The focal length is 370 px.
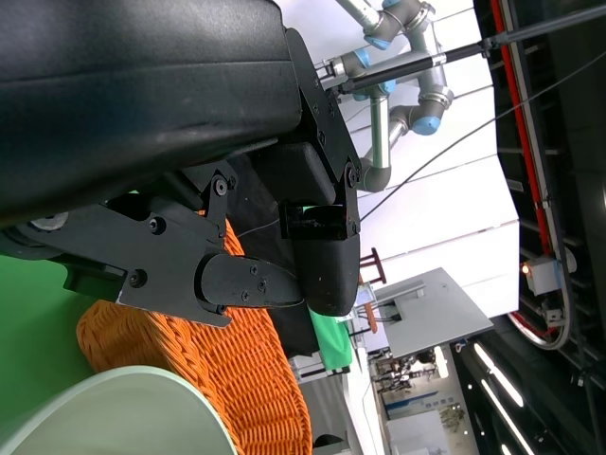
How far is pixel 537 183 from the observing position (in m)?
3.847

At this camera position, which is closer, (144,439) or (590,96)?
(144,439)

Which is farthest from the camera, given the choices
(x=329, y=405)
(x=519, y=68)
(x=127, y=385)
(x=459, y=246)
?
(x=519, y=68)

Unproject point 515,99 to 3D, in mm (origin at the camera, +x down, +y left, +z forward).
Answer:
(-1340, -2141, 3801)

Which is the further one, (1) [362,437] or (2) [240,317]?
(1) [362,437]

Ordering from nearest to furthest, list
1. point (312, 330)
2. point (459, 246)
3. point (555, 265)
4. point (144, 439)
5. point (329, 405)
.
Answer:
point (144, 439) → point (312, 330) → point (459, 246) → point (329, 405) → point (555, 265)

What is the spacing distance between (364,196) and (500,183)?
74.9cm

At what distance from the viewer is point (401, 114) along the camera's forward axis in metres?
1.674

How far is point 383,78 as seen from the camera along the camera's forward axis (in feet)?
2.636

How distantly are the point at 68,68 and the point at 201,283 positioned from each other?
5.9 centimetres

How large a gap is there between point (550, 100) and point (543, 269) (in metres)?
1.829

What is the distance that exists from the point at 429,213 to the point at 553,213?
2527 mm

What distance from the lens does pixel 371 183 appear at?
1.527m

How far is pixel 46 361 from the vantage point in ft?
0.752

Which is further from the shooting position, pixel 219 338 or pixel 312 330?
pixel 312 330

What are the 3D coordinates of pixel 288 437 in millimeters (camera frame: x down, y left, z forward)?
(234, 23, 412)

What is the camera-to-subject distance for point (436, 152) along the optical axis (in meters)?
1.981

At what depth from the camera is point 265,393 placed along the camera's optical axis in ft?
1.382

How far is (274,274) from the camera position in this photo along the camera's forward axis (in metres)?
0.133

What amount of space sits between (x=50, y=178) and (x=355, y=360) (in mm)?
1420

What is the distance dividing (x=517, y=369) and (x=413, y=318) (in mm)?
4567

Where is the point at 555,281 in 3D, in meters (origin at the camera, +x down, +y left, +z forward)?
(0.587, -2.751, 4.092)

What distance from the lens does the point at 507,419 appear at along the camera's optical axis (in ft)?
16.447
